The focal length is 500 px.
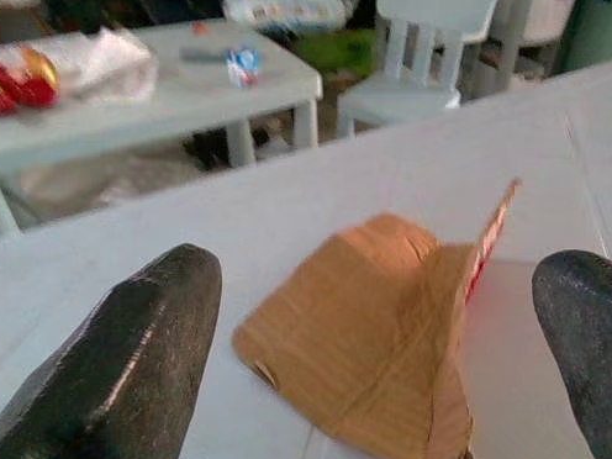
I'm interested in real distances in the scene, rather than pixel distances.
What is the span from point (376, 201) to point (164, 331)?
0.671 feet

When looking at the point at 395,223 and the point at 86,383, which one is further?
the point at 395,223

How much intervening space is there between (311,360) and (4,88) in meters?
0.981

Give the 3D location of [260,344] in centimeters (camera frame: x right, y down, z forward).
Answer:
(-1.6, 4.0, 17.5)

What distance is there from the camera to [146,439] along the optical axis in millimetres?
67

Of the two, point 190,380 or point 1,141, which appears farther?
point 1,141

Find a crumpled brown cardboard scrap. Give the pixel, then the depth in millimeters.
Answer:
(369, 333), 178 millimeters

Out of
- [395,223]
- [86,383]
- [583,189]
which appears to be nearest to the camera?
[86,383]

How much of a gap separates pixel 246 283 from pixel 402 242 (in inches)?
2.77

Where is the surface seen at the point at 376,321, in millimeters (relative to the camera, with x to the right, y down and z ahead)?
(26, 34, 182)

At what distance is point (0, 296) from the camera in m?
0.205

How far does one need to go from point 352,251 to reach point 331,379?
0.056 metres

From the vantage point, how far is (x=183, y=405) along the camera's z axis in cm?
8.0

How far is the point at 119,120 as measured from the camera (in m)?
0.967

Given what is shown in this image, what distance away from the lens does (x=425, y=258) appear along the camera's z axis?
8.48 inches

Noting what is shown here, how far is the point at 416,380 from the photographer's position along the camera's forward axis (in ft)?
0.540

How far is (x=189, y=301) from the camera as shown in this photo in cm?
8.3

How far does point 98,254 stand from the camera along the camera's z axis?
8.94 inches
